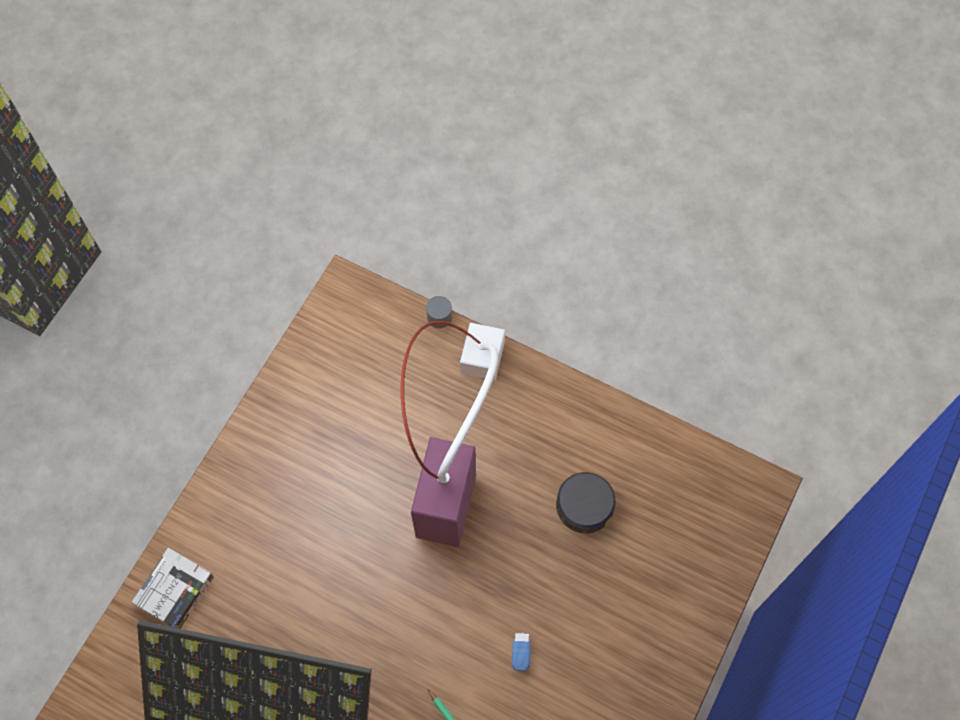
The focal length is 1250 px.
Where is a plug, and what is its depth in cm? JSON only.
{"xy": [521, 652], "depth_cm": 173.9}
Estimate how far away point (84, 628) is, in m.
2.57
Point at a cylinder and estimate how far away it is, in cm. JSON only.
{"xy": [439, 311], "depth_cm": 192.2}
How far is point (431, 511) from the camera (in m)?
1.69
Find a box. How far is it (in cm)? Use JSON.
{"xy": [173, 589], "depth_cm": 176.5}
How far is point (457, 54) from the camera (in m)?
3.13
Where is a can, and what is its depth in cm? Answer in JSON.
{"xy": [585, 502], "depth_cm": 180.2}
